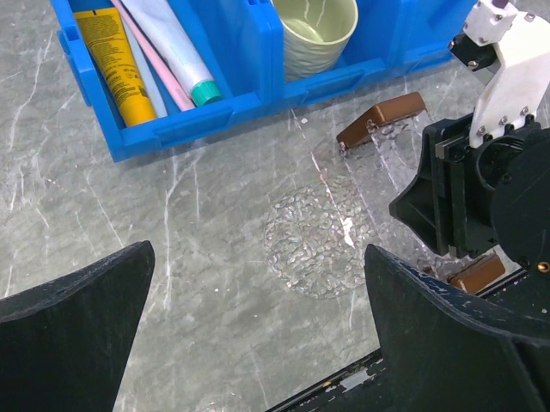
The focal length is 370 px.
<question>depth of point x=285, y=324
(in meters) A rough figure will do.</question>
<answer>0.36</answer>
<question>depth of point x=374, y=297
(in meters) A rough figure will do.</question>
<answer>0.13</answer>
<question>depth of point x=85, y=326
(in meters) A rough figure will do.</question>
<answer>0.10</answer>
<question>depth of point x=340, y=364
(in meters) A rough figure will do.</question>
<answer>0.36</answer>
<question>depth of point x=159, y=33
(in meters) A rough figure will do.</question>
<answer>0.37</answer>
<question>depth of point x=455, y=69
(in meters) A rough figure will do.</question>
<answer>0.50</answer>
